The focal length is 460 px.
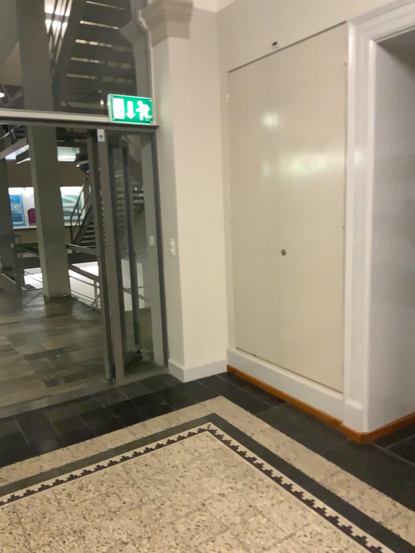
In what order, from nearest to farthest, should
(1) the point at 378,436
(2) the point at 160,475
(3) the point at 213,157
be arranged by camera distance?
(2) the point at 160,475
(1) the point at 378,436
(3) the point at 213,157

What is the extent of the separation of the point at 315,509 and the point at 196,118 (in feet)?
9.27

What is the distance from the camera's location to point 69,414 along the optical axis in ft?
10.9

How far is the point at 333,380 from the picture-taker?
308cm

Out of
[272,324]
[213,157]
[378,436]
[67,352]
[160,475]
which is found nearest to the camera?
[160,475]

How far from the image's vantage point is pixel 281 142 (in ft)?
10.6

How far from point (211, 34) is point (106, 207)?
64.2 inches

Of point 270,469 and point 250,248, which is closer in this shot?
point 270,469

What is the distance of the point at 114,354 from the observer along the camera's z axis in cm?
390

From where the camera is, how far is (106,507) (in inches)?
91.3

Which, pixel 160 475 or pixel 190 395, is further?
pixel 190 395

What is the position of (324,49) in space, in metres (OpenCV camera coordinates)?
(0.73, -1.36, 2.83)

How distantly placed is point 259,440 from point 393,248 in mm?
1443

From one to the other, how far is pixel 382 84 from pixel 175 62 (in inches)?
65.4

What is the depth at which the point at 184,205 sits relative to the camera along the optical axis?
3.69 m

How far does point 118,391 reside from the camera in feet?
12.2

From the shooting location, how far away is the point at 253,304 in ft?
12.2

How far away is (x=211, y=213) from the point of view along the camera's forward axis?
3.87 m

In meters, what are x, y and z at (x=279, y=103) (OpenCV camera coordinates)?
(0.50, -1.16, 3.19)

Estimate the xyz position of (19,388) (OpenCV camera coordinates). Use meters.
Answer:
(-1.57, 0.99, 3.83)

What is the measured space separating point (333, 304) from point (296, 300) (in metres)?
0.33

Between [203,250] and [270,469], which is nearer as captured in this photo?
[270,469]

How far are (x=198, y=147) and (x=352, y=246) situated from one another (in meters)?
1.57
